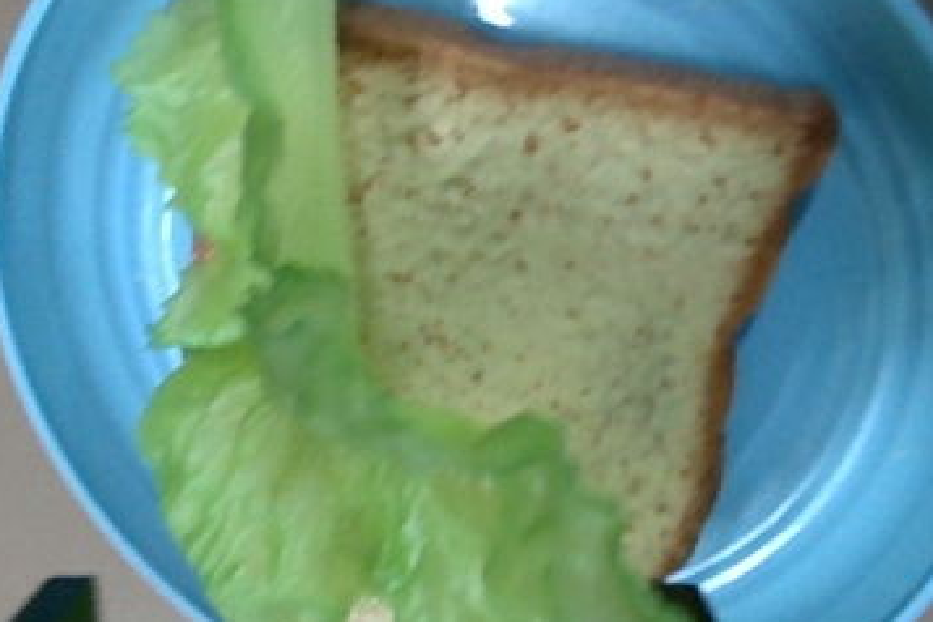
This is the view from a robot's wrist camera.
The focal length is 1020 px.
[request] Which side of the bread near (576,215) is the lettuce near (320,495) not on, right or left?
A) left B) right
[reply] B
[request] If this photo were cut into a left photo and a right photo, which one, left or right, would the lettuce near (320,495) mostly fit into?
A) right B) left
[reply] B
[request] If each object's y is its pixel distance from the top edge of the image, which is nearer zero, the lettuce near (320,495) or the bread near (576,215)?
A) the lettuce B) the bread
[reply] B
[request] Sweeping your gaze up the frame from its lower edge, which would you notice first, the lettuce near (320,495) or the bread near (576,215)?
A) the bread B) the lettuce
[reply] B
